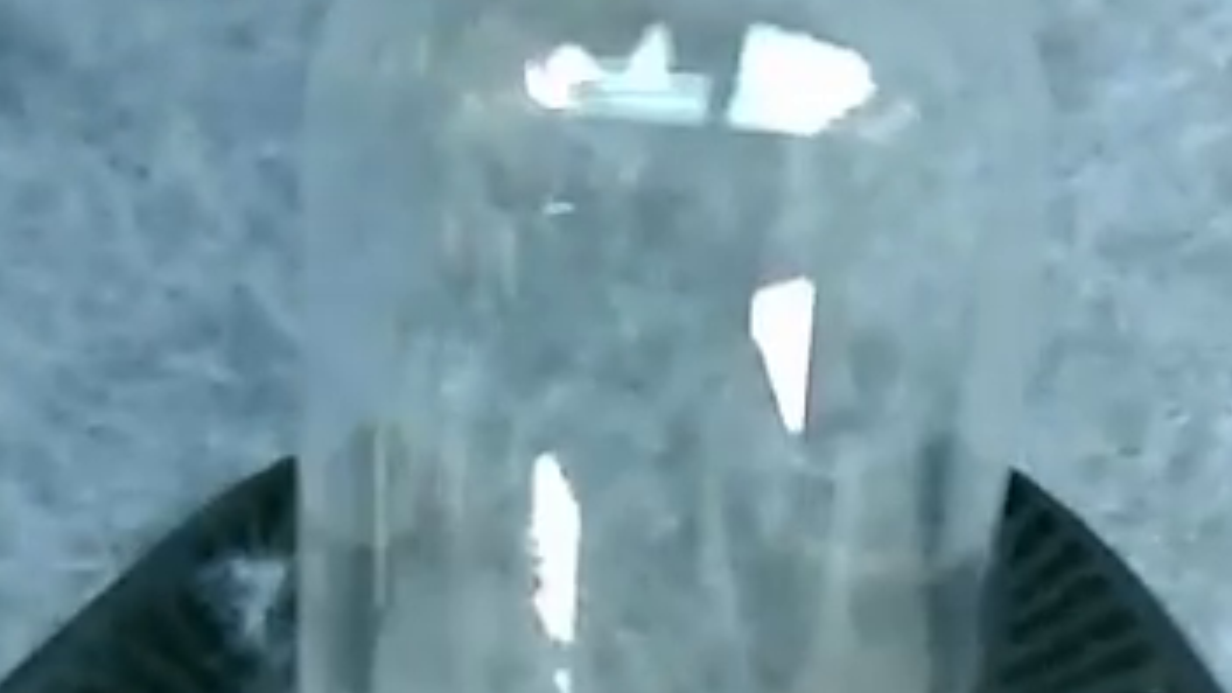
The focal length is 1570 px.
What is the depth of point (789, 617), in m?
0.11
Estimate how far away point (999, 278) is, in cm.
10.9
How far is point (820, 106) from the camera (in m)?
0.10
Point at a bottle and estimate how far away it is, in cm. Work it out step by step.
Position in the image: (677, 106)
Edges: (307, 267), (1035, 279)
Size in pixels = √((1035 − 307)² + (279 − 267)²) = 728 px
Physical size ≈ 5.1 cm
Distance from the camera = focal length × physical size ÷ size in pixels = 1570 × 5.1 ÷ 728 = 11.0 cm
